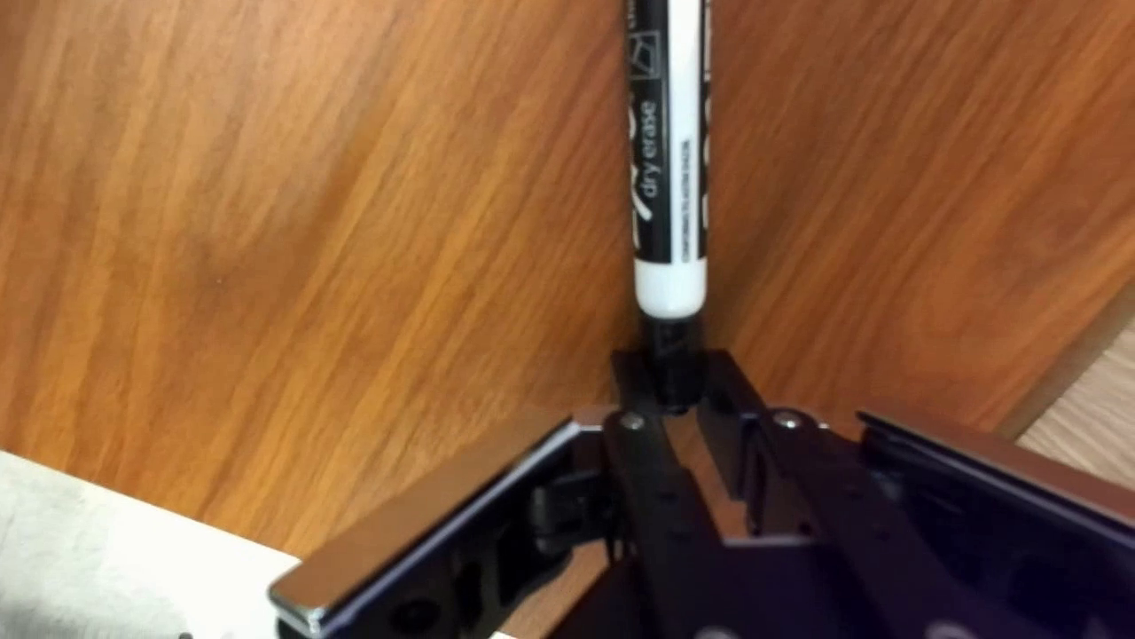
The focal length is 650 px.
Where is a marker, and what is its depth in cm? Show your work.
Position in the image: (668, 295)
Opposite edges: (630, 193), (705, 193)
Span in pixels = 705 − 630 = 75 px
Physical span ≈ 1.6 cm
Depth = focal length × physical span / span in pixels = 650 × 1.6 / 75 = 13.9 cm
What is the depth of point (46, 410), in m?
0.18
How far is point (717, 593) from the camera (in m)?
0.07
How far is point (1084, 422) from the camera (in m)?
0.17
